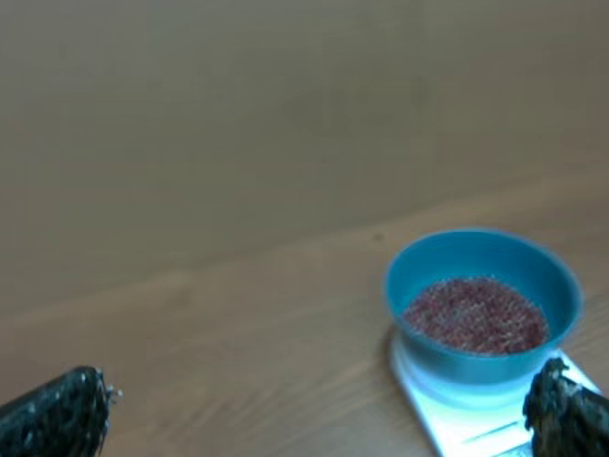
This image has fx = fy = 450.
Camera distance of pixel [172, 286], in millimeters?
626 mm.
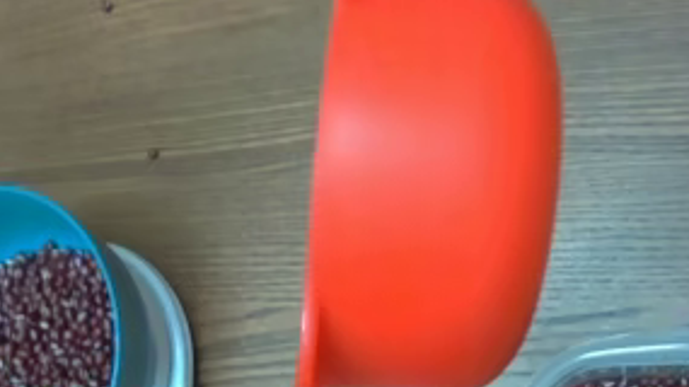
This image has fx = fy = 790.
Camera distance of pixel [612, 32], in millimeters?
429 mm.
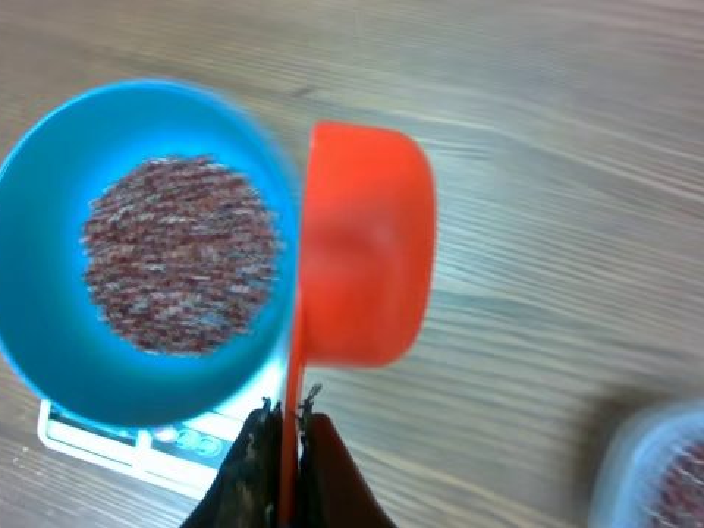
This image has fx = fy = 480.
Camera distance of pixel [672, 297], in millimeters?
311 mm.
